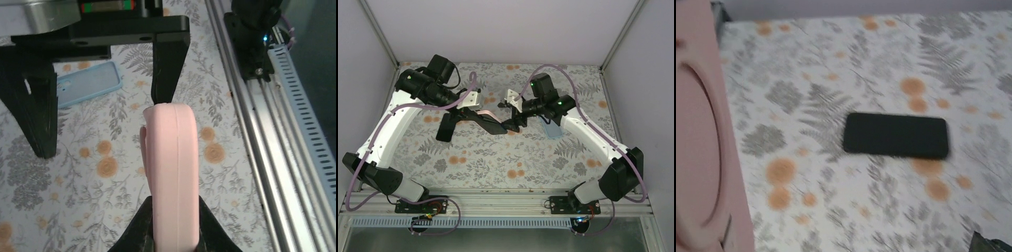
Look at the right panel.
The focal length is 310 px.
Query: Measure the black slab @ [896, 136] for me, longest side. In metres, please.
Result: Approximately 0.147 metres.
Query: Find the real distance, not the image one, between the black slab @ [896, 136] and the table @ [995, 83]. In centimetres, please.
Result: Approximately 20.7 centimetres.
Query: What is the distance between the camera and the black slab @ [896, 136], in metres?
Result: Approximately 0.432 metres.
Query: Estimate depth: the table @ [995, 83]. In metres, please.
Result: Approximately 0.501 metres.
